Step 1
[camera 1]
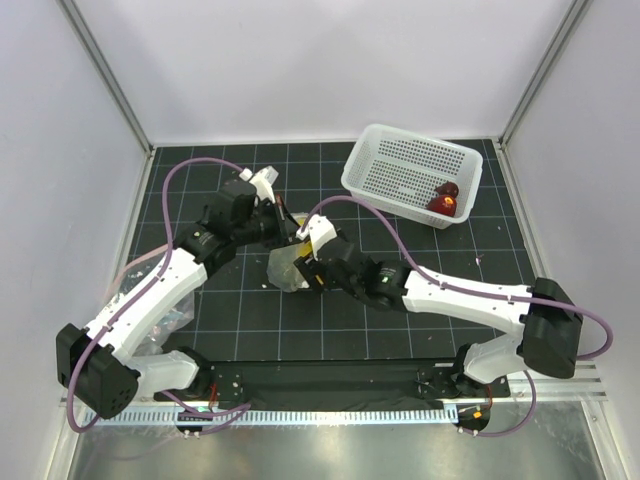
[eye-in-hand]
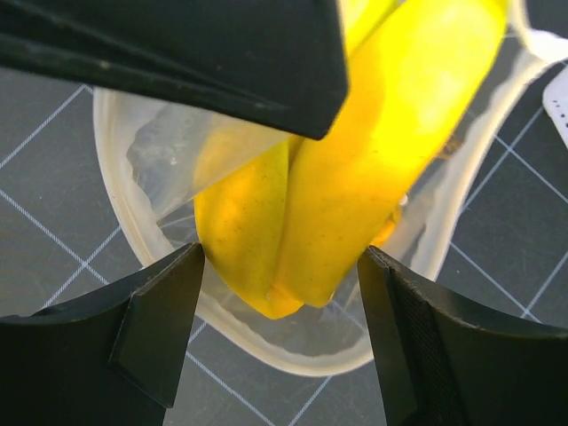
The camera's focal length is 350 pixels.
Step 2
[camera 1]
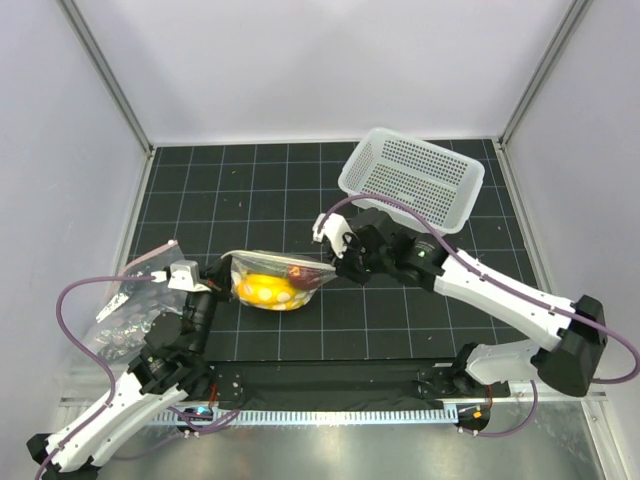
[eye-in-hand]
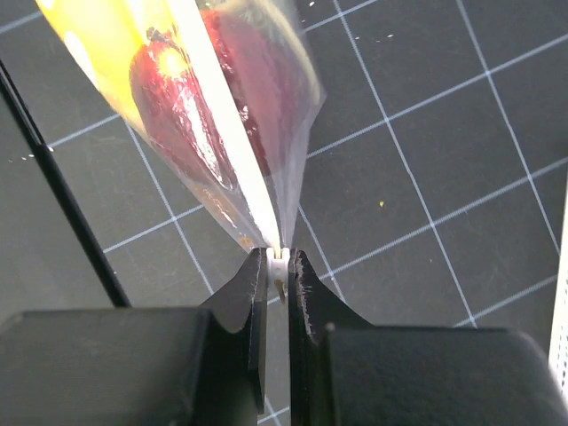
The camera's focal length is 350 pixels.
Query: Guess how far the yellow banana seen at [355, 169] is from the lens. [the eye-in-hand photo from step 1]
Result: 10.0 centimetres.
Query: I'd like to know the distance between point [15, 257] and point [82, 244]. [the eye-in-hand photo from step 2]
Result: 5.8 centimetres.
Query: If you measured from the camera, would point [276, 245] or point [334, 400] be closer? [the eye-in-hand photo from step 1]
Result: Point [276, 245].
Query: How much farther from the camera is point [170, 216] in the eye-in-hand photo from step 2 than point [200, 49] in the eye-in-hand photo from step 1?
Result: 26.4 centimetres.
